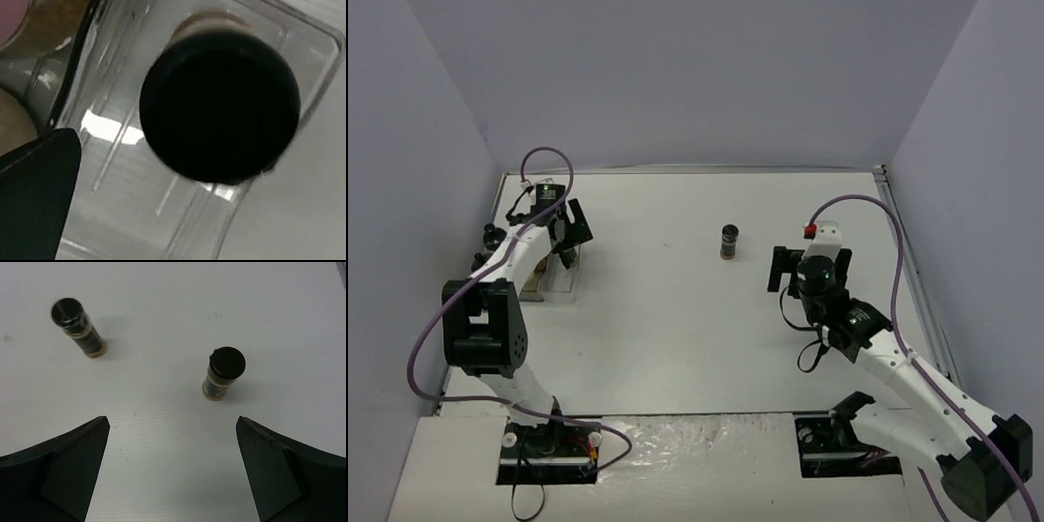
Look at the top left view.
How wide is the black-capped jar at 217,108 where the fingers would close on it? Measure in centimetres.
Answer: 3.9 centimetres.
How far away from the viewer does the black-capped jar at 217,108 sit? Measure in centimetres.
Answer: 12.0 centimetres.
